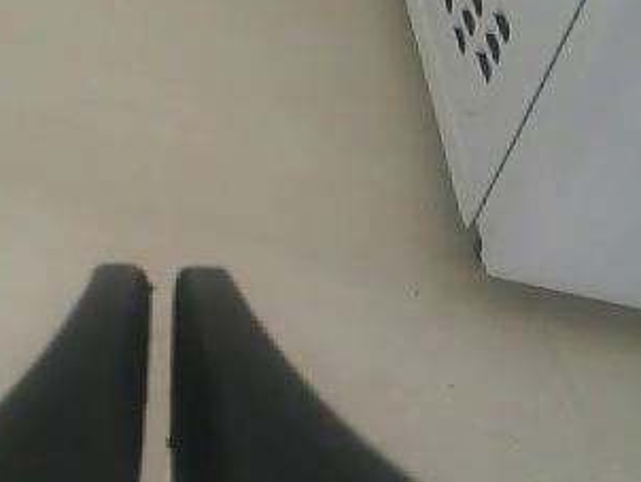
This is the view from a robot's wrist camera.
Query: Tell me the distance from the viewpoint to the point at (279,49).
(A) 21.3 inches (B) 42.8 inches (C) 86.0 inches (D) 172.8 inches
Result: (A) 21.3 inches
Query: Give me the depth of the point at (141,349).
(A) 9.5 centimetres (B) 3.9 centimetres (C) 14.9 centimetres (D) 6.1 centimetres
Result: (A) 9.5 centimetres
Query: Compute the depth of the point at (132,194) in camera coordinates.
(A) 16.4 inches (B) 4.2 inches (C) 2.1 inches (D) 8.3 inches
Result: (A) 16.4 inches
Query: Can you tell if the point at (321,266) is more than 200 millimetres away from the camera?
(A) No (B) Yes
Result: (B) Yes
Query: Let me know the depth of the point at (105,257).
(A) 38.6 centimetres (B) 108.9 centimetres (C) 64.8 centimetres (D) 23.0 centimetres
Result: (A) 38.6 centimetres
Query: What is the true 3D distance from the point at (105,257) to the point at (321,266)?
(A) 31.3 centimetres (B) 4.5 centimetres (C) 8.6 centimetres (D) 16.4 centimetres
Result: (C) 8.6 centimetres
